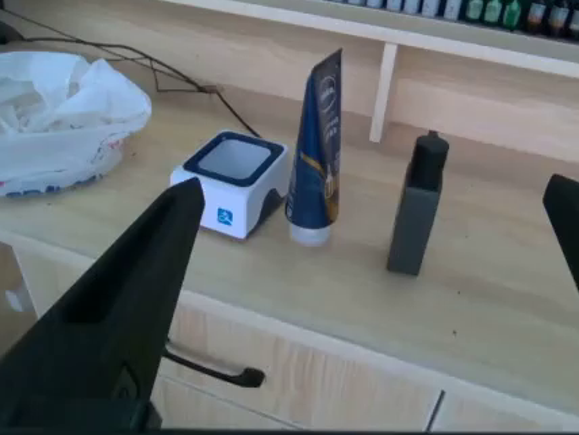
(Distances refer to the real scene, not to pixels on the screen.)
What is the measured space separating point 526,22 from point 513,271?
1893 millimetres

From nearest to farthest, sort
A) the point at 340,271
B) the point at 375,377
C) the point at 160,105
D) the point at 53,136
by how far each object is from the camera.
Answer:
the point at 375,377 → the point at 340,271 → the point at 53,136 → the point at 160,105

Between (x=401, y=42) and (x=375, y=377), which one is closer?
(x=375, y=377)

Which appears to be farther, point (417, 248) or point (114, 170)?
point (114, 170)

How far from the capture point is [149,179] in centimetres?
57.3

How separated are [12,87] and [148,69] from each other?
27.2cm

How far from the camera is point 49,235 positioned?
1.579ft

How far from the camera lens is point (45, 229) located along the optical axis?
0.487 m

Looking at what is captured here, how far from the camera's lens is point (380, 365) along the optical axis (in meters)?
0.356

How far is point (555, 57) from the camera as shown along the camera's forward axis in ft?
1.743

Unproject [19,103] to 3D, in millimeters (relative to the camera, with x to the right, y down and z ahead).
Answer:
(-366, -156, 651)

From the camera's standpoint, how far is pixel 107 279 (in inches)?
3.58

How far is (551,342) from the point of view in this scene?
374 millimetres

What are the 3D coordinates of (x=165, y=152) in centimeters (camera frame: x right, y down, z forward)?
(-16.7, -8.9, 63.2)

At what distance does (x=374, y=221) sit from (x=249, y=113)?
0.345 metres

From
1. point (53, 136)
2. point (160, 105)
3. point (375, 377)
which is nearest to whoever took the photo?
point (375, 377)

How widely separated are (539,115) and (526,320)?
0.381 meters

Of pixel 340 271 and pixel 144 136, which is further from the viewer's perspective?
pixel 144 136

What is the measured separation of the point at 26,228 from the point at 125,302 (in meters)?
0.467

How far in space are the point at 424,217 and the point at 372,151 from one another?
0.920ft

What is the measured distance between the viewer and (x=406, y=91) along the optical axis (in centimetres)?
70.6

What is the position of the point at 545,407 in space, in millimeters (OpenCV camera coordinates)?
(201, 149, 326)

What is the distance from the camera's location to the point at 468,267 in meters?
0.449
